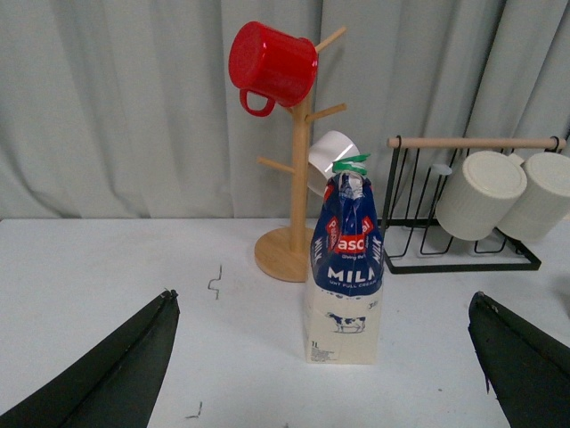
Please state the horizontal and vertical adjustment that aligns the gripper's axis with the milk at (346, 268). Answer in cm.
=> To line the gripper up with the milk at (346, 268) in its own frame, it should move 4 centimeters to the right and 12 centimeters down.
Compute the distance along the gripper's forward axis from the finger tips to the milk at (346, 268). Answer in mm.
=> 163 millimeters.
